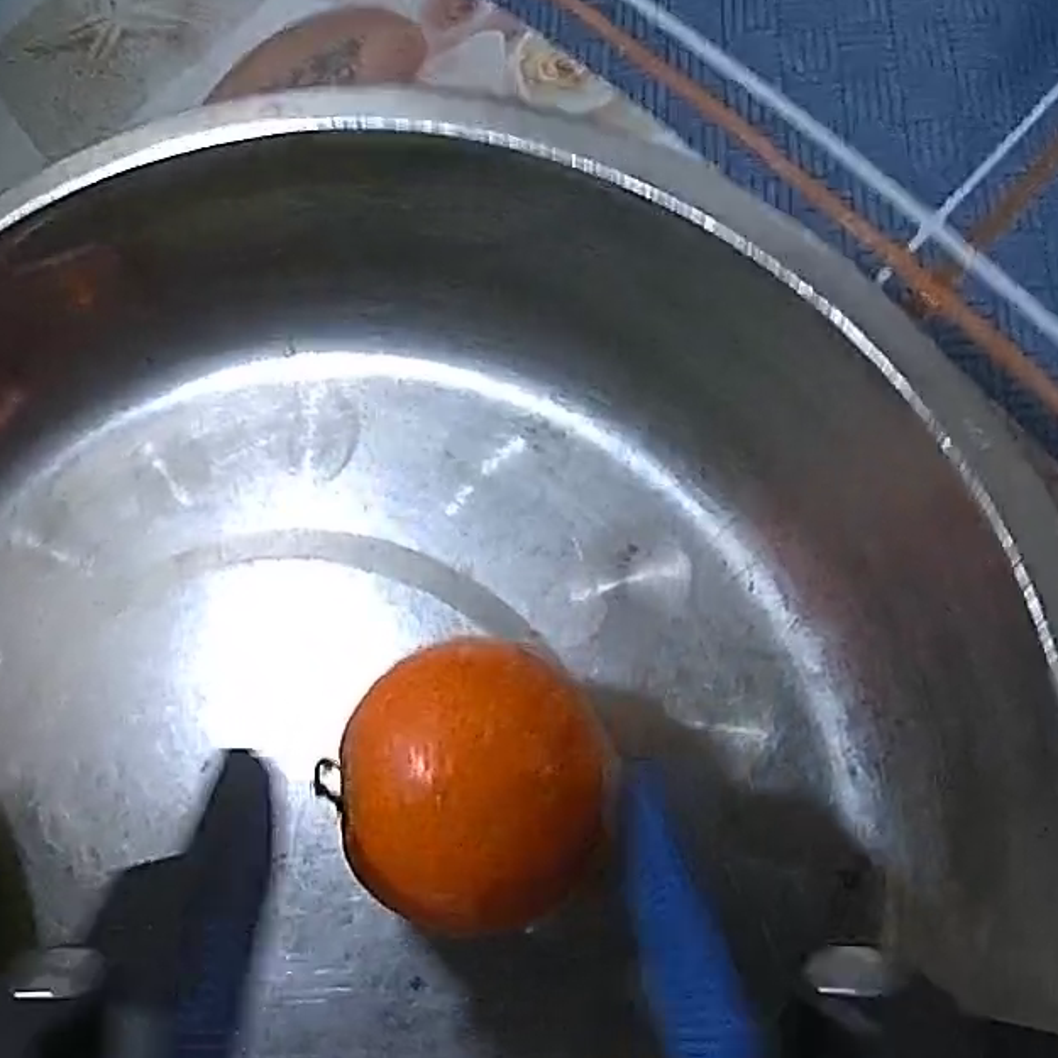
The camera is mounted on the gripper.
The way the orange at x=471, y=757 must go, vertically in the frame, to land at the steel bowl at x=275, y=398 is up.
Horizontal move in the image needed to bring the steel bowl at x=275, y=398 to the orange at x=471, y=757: right.
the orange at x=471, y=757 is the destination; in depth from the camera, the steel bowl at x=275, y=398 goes closer
